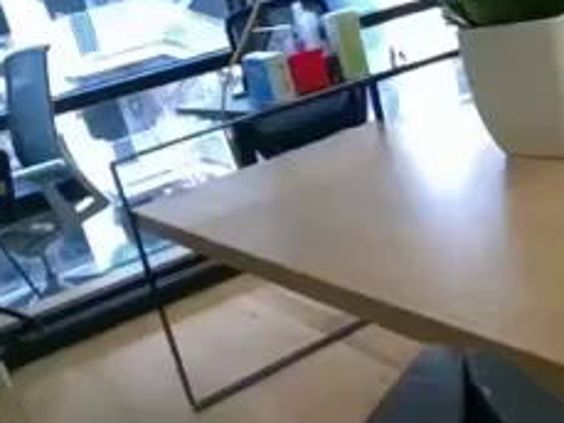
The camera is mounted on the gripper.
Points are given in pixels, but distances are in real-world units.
Length of the straight line joining pixel (252, 200) and pixel (52, 313)? 41.8 cm
does the camera sit more than 800 cm from pixel (190, 13) no
Which is closest to the camera between pixel (52, 313) and pixel (543, 28)? pixel (543, 28)
